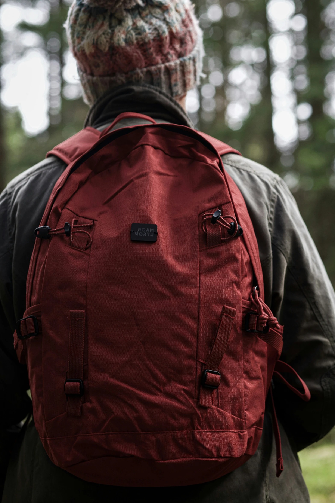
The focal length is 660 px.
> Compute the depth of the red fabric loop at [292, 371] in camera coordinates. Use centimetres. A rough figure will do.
91 cm
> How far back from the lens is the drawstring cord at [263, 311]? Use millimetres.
835 mm
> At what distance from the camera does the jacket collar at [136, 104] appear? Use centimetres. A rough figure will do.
98 cm
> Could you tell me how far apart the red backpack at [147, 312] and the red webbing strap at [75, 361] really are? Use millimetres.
106 mm
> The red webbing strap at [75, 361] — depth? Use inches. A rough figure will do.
31 in
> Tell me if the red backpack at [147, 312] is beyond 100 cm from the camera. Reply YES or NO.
NO
